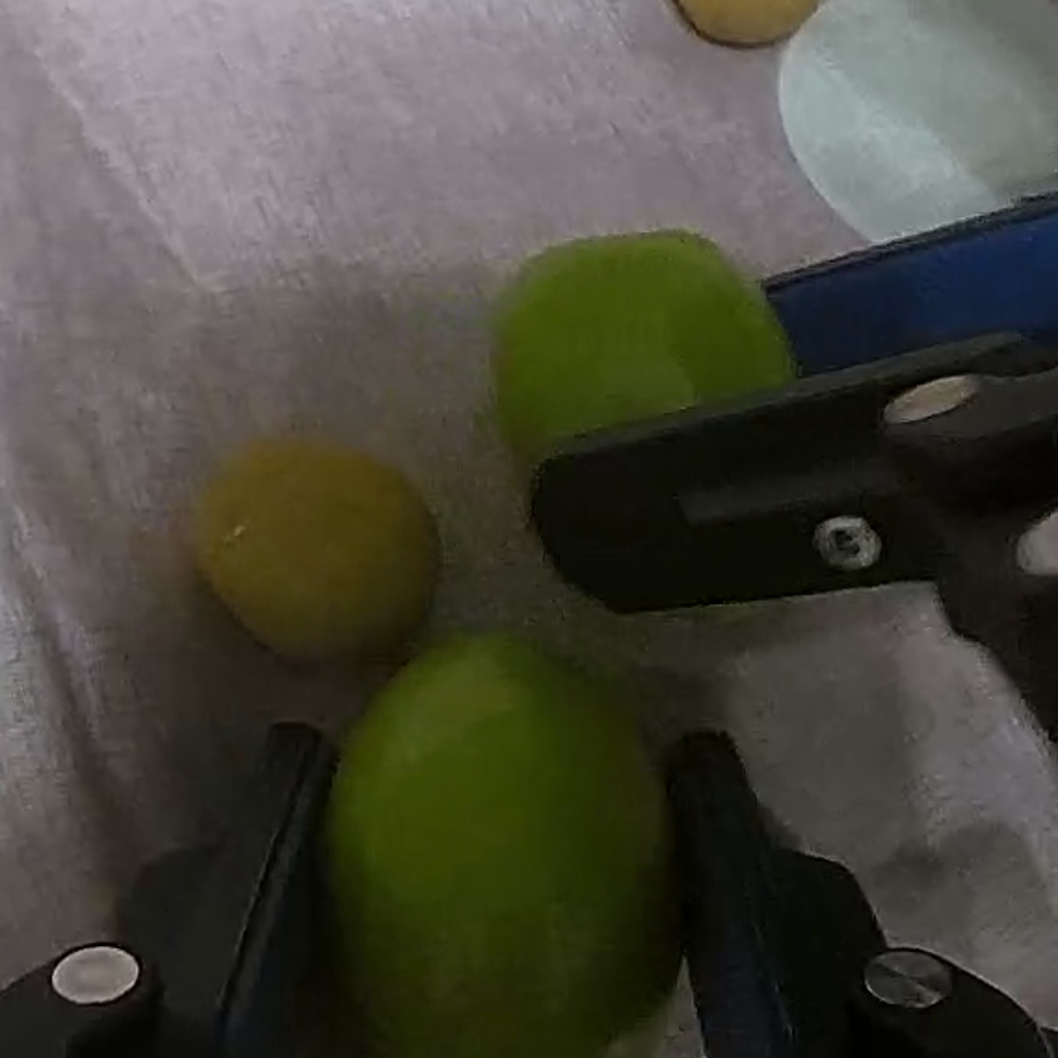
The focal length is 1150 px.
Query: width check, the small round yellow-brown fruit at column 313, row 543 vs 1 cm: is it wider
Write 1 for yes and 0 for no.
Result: 1
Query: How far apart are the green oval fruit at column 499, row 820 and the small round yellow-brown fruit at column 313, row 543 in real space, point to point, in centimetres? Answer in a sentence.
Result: In the real scene, the green oval fruit at column 499, row 820 and the small round yellow-brown fruit at column 313, row 543 are separated by 3.9 cm, point to point.
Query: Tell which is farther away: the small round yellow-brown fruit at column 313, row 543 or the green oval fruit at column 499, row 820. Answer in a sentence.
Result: Of the small round yellow-brown fruit at column 313, row 543 and the green oval fruit at column 499, row 820, the one farther from the camera is the small round yellow-brown fruit.
